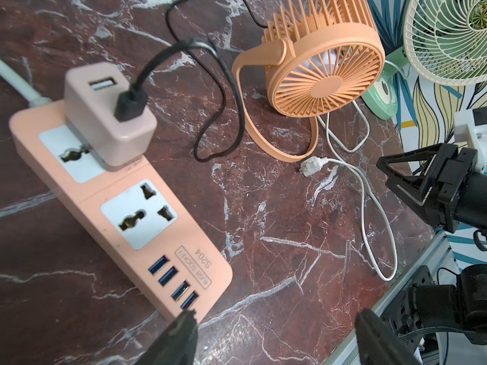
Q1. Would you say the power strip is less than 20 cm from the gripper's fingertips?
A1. Yes.

